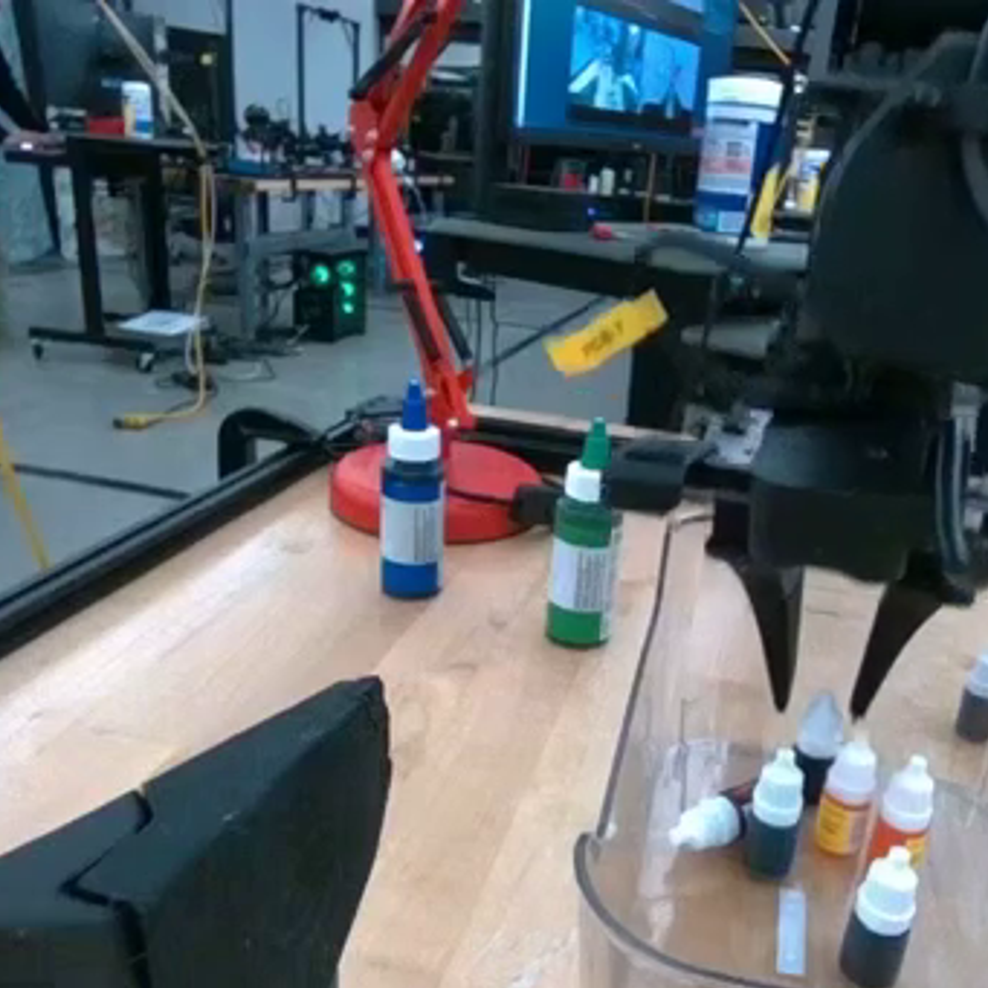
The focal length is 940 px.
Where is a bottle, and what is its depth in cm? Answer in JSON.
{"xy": [575, 540], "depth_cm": 46.4}
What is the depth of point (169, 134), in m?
3.39
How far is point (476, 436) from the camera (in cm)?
75.1
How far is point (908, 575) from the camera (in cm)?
29.5
